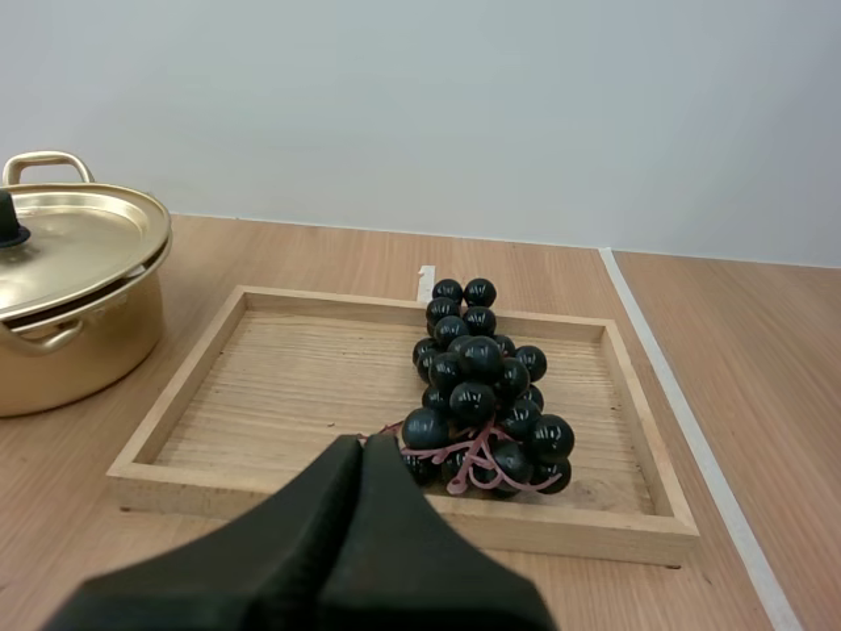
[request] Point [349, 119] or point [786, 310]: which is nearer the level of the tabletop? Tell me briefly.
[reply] Of point [349, 119] and point [786, 310], point [786, 310] is lower.
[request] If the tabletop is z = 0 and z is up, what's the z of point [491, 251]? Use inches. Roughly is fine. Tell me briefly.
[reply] Relative to the tabletop, the height of point [491, 251] is 0 inches.
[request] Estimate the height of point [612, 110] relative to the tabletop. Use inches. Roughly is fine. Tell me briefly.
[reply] Measured up from the tabletop, point [612, 110] is at 5 inches.
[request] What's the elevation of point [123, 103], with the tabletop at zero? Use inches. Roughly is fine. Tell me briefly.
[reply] Relative to the tabletop, the height of point [123, 103] is 4 inches.
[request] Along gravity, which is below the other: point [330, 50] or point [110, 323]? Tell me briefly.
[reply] The one that's lower is point [110, 323].
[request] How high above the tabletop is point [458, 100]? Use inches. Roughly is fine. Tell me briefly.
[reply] Measured up from the tabletop, point [458, 100] is at 5 inches.
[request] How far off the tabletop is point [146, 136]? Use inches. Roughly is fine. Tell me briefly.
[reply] Relative to the tabletop, the height of point [146, 136] is 3 inches.
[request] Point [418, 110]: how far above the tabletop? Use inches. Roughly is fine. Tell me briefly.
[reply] Relative to the tabletop, the height of point [418, 110] is 4 inches.
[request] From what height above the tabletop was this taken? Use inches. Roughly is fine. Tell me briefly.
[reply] The camera is 9 inches above the tabletop.
